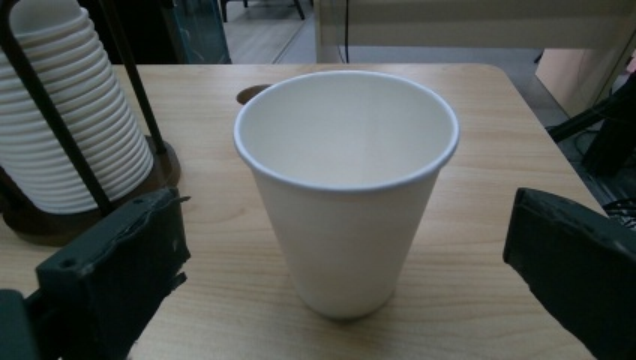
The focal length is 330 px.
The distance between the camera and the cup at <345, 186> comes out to 8.3 cm.
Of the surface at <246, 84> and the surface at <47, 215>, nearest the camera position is the surface at <47, 215>.
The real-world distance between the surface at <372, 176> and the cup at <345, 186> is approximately 8.1 cm.
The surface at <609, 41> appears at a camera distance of 123.5 cm.
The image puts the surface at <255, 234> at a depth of 19.1 cm.
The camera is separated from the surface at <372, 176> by 16.2 cm.
